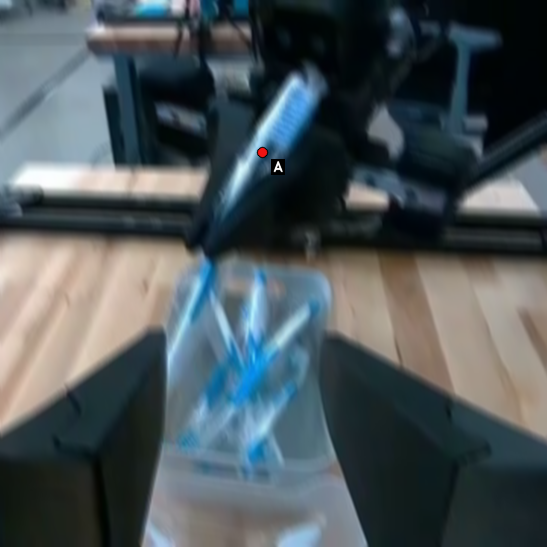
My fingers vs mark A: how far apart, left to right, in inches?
0.7 in right.
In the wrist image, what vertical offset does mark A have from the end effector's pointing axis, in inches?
1.2 in up.
